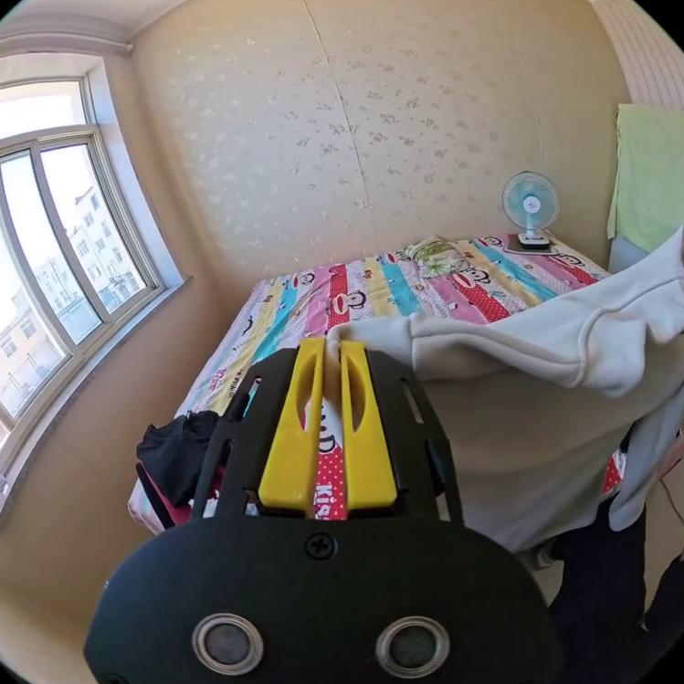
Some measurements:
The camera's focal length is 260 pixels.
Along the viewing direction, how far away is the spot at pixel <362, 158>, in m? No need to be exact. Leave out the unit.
1.33
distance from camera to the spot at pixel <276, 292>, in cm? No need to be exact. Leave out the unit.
162
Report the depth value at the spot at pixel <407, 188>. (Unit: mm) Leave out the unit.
1420
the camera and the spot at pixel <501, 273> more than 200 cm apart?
no
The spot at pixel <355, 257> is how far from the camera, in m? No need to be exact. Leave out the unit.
1.72
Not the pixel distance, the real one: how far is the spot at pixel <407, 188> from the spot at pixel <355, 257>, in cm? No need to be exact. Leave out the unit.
58
